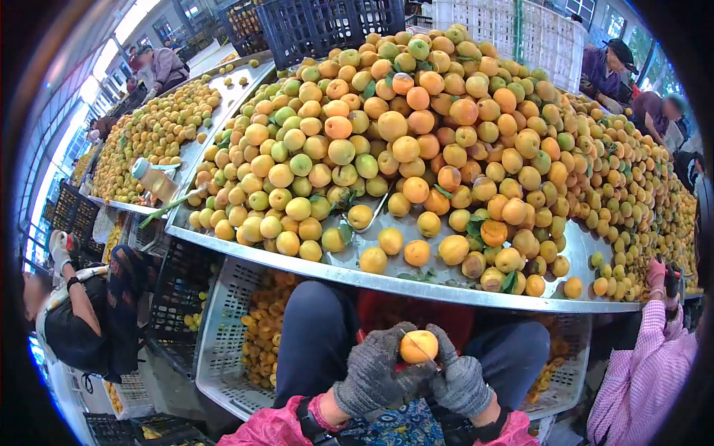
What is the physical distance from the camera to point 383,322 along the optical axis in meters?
0.789

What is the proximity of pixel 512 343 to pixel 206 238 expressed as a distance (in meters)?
0.663

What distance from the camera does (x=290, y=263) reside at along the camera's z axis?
402 millimetres

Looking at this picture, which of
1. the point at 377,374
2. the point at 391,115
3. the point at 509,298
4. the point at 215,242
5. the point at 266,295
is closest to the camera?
the point at 377,374

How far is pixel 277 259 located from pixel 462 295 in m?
0.335

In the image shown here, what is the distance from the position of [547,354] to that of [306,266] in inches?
18.51

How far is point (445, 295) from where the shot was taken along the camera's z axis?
35.1 centimetres

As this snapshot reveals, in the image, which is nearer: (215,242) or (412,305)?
(215,242)

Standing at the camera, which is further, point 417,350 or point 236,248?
point 236,248

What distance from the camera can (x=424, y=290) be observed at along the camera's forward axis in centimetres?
35.8

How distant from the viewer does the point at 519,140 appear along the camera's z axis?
1.110 feet

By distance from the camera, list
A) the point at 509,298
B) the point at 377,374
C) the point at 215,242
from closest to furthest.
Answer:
1. the point at 377,374
2. the point at 509,298
3. the point at 215,242

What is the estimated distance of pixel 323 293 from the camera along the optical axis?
14.42 inches

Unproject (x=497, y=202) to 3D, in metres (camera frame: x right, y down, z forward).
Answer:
(0.242, -0.063, 0.368)

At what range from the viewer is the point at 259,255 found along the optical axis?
408 mm

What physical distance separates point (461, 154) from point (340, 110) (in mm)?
248

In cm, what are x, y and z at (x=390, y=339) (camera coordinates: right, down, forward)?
(3.0, 12.3, 25.6)

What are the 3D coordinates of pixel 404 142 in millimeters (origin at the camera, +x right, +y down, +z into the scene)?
(70, -174, 389)

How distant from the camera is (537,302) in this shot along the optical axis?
0.324 metres

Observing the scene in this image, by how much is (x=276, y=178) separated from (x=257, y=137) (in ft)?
0.400

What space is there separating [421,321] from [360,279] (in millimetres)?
478

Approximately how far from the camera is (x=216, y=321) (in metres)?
0.583
